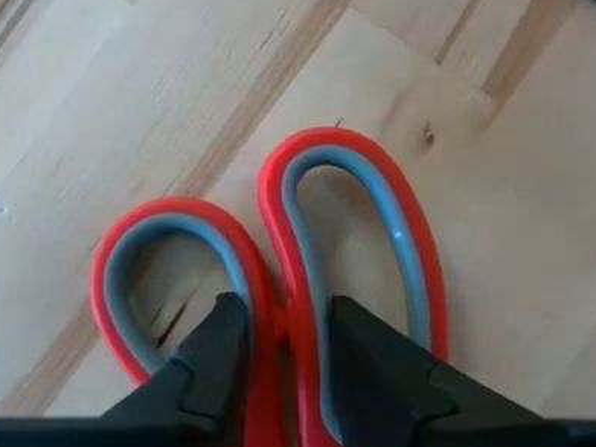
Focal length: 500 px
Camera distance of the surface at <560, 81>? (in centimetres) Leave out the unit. 11.1
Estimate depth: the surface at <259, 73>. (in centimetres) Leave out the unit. 11.1
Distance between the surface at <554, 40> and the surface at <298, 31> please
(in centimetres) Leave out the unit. 5.5
